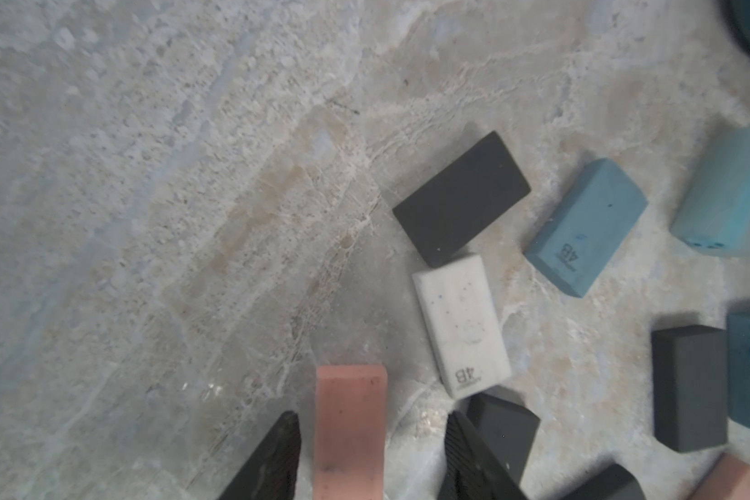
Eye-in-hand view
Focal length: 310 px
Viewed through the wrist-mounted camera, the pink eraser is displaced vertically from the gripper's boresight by 1cm down.
